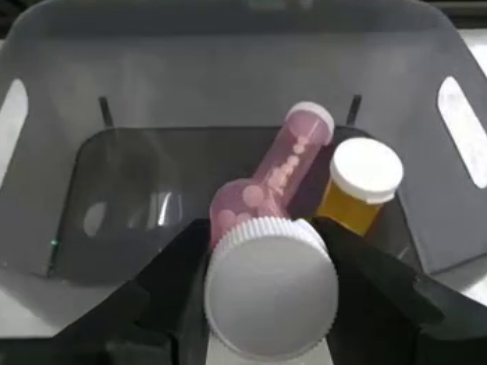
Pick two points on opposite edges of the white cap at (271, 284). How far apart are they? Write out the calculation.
Physical size ≈ 2.6 cm
Edge pixels: (271, 218), (271, 360)
Size in the image = 360 − 218 = 142 px
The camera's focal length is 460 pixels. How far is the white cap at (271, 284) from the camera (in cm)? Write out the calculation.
Depth = focal length × physical size ÷ size in the image = 460 × 2.6 ÷ 142 = 8.4 cm
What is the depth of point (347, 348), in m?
0.08
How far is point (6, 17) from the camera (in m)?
0.33
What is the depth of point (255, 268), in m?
0.08
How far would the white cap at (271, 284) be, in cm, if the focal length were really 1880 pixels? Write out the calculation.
Depth = focal length × physical size ÷ size in the image = 1880 × 2.6 ÷ 142 = 34.4 cm
